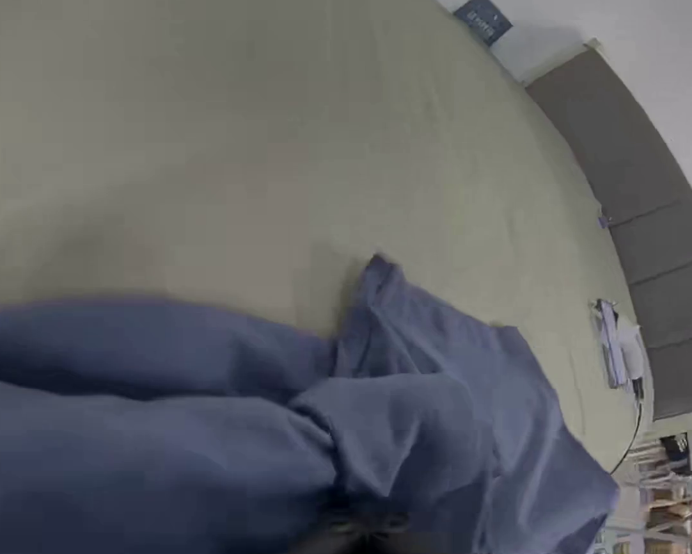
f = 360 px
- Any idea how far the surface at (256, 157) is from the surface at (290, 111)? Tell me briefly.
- Looks like 1.9 in.
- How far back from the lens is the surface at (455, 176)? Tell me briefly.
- Roughly 12.0 in from the viewpoint.
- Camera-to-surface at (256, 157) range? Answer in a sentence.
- The surface at (256, 157) sits about 6.4 in away.
